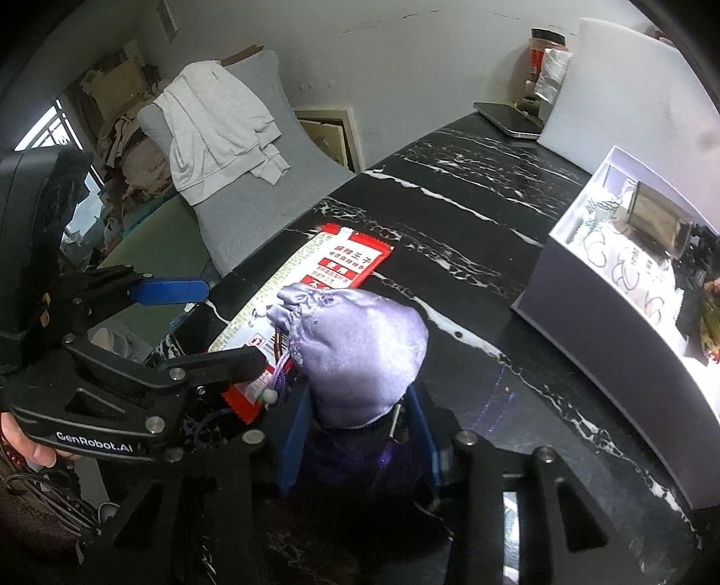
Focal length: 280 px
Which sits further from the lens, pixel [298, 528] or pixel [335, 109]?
pixel [335, 109]
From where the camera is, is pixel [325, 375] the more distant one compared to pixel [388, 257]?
no
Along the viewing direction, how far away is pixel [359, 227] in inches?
8.0
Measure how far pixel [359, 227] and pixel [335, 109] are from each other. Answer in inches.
29.4
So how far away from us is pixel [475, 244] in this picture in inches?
6.9
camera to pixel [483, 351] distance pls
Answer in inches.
5.3
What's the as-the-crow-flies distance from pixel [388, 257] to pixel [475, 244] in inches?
2.4
